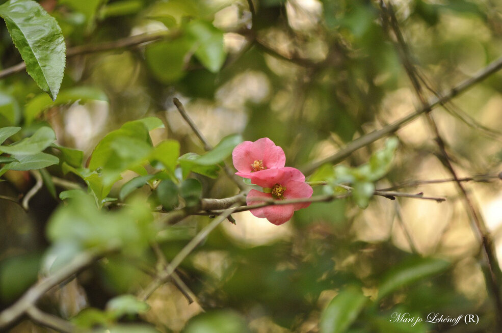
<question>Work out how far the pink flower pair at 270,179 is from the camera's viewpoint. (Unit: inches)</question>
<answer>~12.8 inches</answer>
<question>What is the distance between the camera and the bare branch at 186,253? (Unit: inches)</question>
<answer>~11.6 inches</answer>
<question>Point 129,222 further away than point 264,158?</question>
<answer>no</answer>
